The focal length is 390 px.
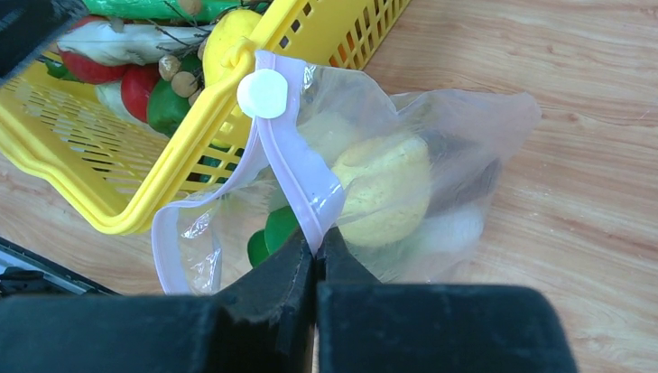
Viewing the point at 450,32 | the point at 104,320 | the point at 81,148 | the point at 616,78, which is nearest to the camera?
the point at 104,320

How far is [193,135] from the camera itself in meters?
0.25

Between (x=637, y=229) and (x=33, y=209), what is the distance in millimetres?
799

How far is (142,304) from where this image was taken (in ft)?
0.11

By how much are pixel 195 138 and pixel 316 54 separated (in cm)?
14.6

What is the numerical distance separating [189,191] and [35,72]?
28.9cm

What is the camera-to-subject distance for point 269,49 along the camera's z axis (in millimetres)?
263

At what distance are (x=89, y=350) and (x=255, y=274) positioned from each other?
0.06 metres

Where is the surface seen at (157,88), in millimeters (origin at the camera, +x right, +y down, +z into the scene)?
(-174, -100, 391)

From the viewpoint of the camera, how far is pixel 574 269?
1.271 ft

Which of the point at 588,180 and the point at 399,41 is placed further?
the point at 399,41

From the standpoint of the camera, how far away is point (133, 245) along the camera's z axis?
54.1 cm

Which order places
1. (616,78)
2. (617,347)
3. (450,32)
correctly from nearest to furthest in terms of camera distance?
(617,347) < (616,78) < (450,32)

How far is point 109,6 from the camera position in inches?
15.74

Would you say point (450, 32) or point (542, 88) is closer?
point (542, 88)

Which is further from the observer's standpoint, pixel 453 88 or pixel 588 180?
pixel 453 88

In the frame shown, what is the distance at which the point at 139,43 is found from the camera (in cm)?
36.6

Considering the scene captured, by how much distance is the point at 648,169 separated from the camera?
1.257ft

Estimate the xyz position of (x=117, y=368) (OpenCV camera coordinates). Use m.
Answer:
(-0.016, 0.014, 0.030)

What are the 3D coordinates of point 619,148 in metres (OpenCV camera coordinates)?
(0.303, -0.039, 0.394)

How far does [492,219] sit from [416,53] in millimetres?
219

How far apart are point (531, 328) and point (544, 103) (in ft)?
1.51

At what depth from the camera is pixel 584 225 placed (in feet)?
1.28
